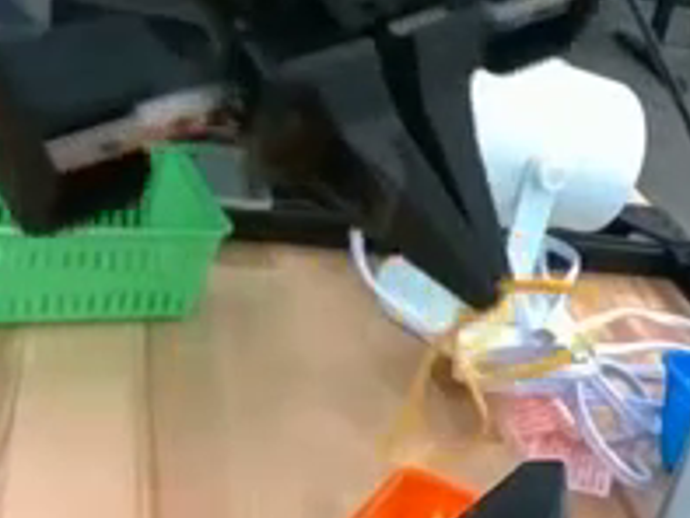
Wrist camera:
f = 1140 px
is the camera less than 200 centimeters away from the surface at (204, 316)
yep
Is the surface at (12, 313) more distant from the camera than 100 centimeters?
nope
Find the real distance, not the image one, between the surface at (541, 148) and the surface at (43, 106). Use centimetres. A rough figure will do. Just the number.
36
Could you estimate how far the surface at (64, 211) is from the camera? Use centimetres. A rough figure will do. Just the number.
31
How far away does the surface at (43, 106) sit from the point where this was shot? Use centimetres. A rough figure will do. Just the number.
28
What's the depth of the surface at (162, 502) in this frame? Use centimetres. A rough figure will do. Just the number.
49
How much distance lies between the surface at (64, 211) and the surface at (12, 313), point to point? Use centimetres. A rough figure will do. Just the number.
30
